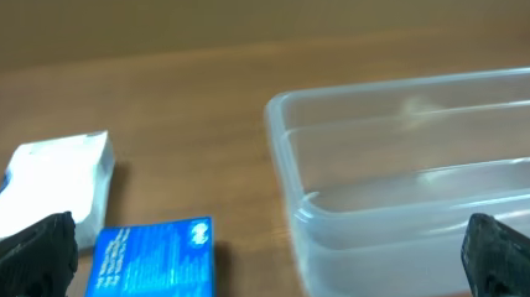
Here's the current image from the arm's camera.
the container @ x=528, y=145 lateral offset: 239 mm to the right
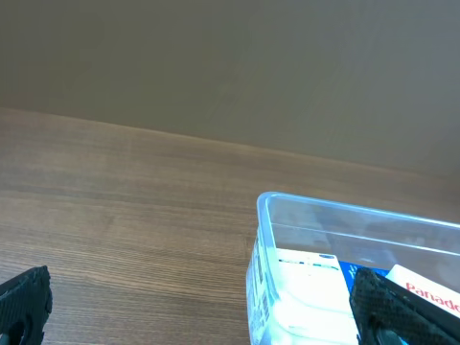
the container @ x=456, y=253 lateral offset: 268 mm to the right
